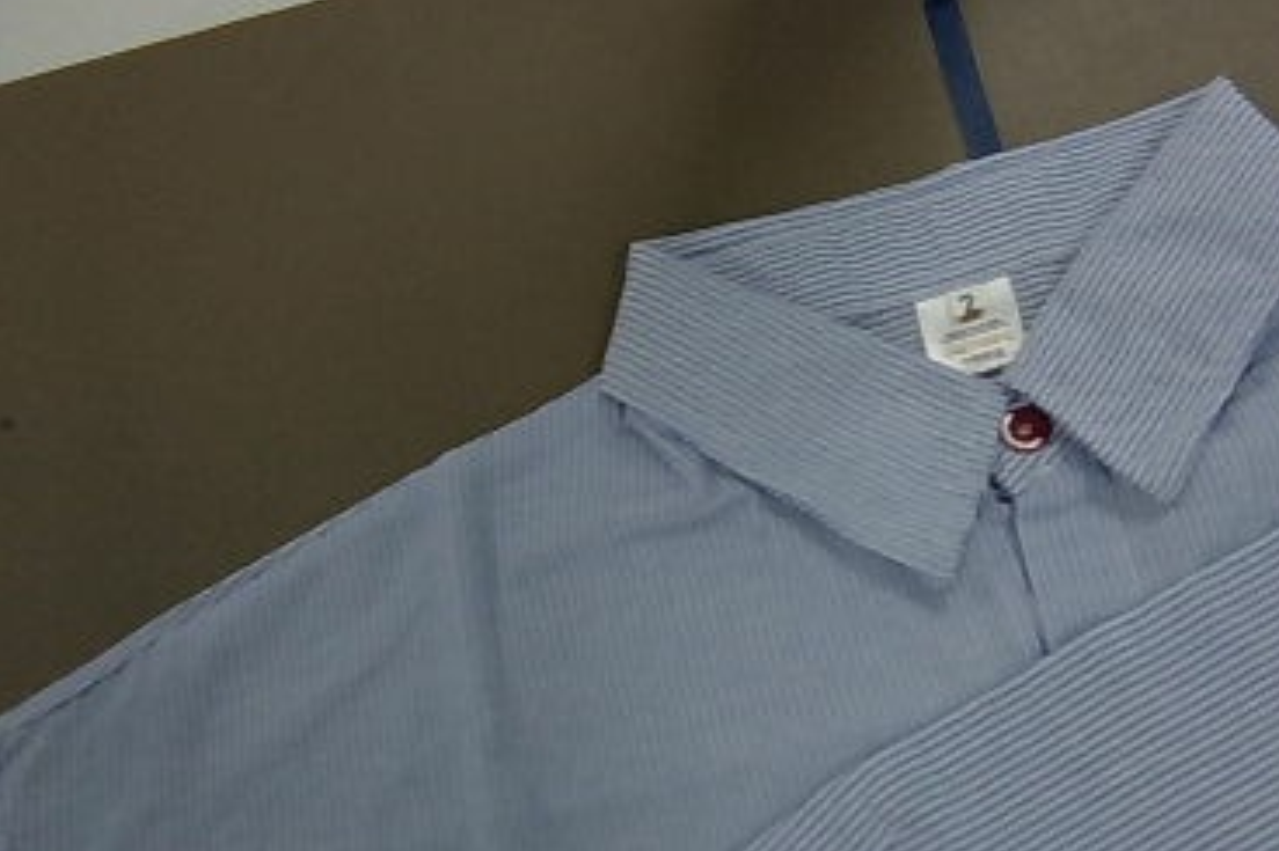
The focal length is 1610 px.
Which way must the collar move to reach the white printed label, left or right?
A. left B. right
A
Is the white printed label over 4.7 cm across?
A. No B. Yes
A
